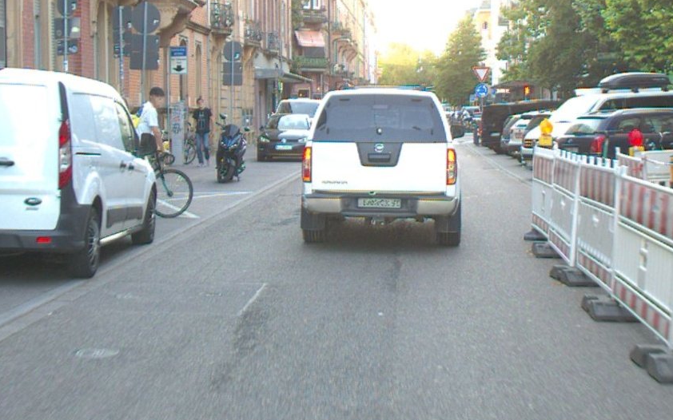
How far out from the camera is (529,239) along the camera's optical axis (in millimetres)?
16139

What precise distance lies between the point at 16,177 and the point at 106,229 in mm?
1491

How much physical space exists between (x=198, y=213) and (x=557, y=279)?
8.17 m

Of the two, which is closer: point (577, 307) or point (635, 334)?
point (635, 334)

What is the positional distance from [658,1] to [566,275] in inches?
1478

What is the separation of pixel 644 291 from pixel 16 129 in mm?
5448

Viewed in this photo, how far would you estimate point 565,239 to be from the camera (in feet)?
42.8

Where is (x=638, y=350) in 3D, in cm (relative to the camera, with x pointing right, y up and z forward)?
(191, -84, 824)

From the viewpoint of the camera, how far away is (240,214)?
1927 cm

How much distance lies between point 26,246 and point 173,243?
3984 millimetres

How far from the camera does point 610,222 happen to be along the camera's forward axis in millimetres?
10580

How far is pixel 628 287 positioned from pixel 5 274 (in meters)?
5.66

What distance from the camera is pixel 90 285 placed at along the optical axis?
11438 millimetres

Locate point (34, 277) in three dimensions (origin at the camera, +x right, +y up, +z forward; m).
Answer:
(-2.70, -0.57, 11.65)

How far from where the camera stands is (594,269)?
11307 millimetres

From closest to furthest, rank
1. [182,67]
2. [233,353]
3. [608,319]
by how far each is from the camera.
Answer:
[233,353]
[608,319]
[182,67]

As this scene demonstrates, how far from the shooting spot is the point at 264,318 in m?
9.69

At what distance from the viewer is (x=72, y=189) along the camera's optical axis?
1119 cm

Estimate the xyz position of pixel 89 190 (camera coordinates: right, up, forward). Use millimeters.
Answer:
(-2200, 171, 11558)

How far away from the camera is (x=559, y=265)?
12.4 meters

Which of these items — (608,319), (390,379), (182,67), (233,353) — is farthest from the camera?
(182,67)

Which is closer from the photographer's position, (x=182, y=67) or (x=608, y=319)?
(x=608, y=319)

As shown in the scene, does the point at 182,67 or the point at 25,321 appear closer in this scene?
the point at 25,321
